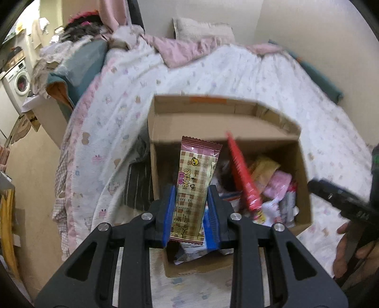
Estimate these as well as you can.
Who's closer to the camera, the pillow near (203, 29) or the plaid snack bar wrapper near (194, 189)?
Should be the plaid snack bar wrapper.
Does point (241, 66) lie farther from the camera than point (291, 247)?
Yes
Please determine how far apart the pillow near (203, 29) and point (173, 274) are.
About 1.562 m.
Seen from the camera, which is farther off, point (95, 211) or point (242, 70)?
Point (242, 70), it's more distant.
